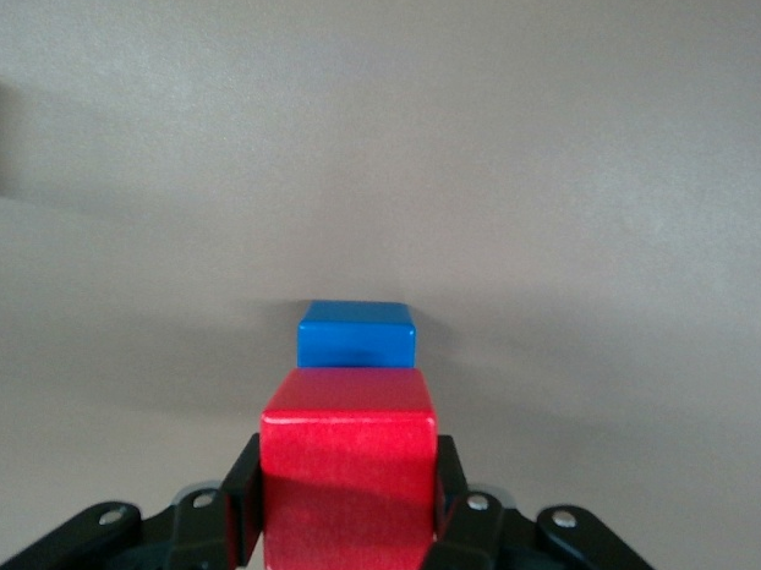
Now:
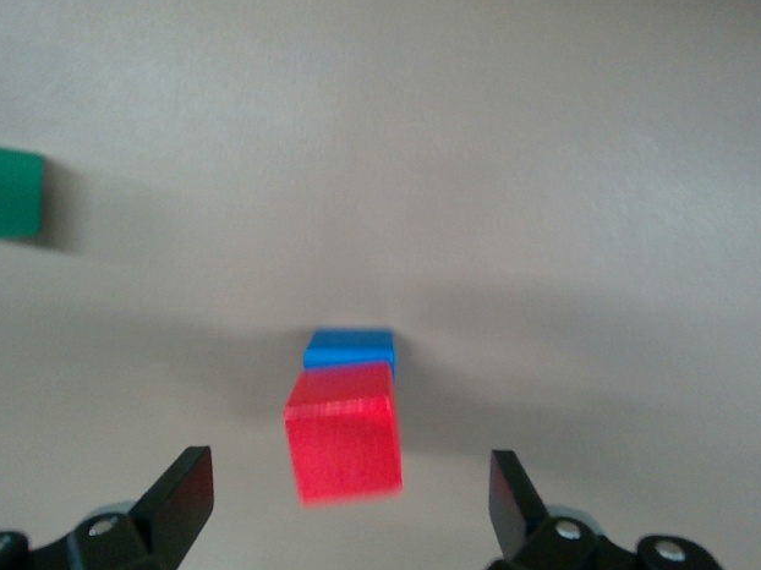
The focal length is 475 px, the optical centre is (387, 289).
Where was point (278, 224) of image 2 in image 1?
[270, 168]
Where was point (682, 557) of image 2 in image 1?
on the gripper
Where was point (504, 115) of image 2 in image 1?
[554, 43]
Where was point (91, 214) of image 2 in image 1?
[31, 146]
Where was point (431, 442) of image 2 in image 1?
hidden
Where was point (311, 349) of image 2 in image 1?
[307, 323]
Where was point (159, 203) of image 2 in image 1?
[120, 136]
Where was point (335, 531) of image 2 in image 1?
hidden
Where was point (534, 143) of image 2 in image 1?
[588, 80]
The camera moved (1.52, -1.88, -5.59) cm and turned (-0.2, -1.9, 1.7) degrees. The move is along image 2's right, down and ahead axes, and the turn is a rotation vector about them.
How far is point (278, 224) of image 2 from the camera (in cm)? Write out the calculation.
In image 1: (270, 168)
Lens distortion: small
With the camera's turn undone = (270, 168) rotated by (0.2, 1.9, -1.7) degrees = (283, 170)
Parallax in y = 170 − 224 = -54 px
Pixels from centre = 170 − 289 = -119 px
Depth = (focal length × move down − pixels from centre × move ahead) / parallax = (475 × (-1.88) − (-119) × (-5.59)) / (-54) = (-893 − 665.21) / (-54) = -1558.21 / (-54) = 28.9 cm
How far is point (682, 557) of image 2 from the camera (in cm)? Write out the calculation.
In image 1: it moves with the camera, so can't triangulate
Depth by eye ≈ 9.3 cm
